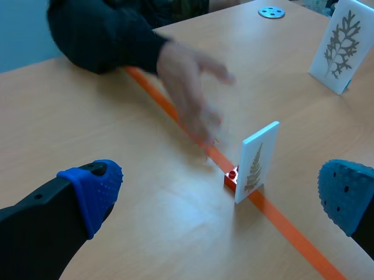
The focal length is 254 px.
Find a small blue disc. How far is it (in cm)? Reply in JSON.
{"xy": [270, 12], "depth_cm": 73.4}
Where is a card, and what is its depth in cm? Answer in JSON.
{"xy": [257, 164], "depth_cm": 30.8}
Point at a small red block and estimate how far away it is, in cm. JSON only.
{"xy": [230, 178], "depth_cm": 34.2}
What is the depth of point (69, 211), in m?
0.085
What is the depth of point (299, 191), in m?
0.351
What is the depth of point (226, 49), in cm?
59.3
